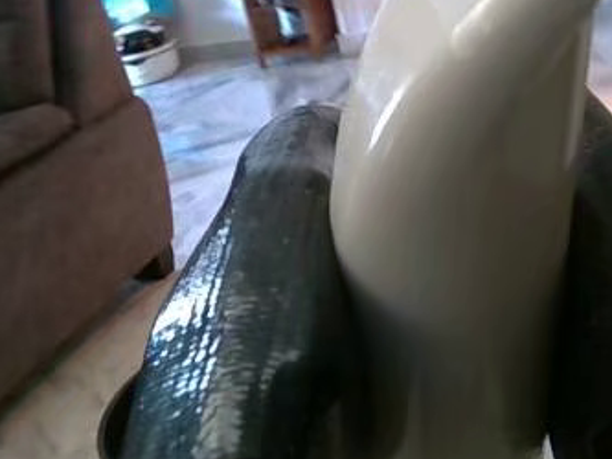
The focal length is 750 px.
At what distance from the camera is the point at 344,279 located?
6.8 centimetres

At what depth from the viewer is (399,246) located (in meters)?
0.06

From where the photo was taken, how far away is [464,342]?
6.7 cm

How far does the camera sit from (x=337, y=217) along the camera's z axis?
6.9 cm

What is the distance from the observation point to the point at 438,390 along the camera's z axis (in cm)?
7.1

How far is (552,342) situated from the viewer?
7.0 centimetres

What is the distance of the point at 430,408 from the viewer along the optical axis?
0.239 ft

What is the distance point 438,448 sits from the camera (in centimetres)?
7.6
